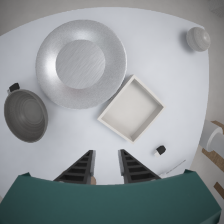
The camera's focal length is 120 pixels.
is the plug at (160, 151) behind the bowl at (25, 115) depth-wise -> Yes
Which one is less deep in the scene, the plate at (81, 64) or the screwdriver at (164, 174)? -> The plate
camera to the ball at (198, 39) distance pls
I need it in cm. Roughly is fine. -> About 15 cm
camera to the surface at (23, 78) distance pls
I need it in cm. Roughly is fine. -> About 19 cm
For this image, determine the depth of the tray at (132, 109). I need it in cm. Roughly is fine. -> About 23 cm
